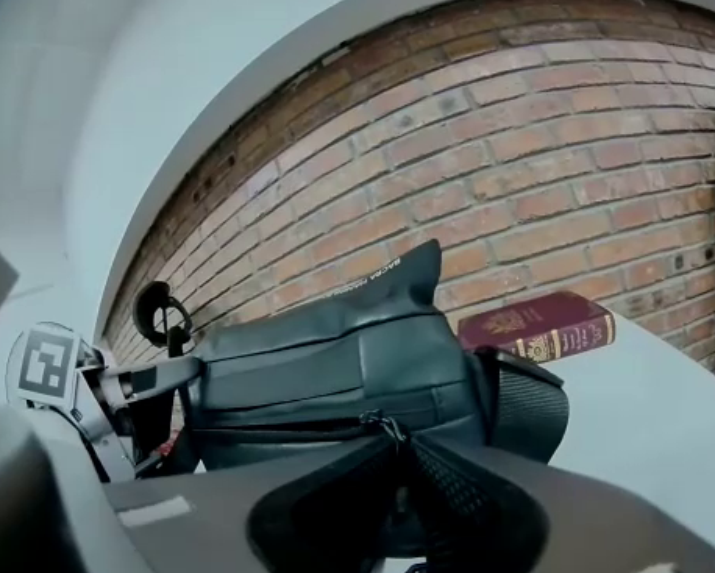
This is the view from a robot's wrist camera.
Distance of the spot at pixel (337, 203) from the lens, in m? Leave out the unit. 0.497
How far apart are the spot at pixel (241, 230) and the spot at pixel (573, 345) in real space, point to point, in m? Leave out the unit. 0.753
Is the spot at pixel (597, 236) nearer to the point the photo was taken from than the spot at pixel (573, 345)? no
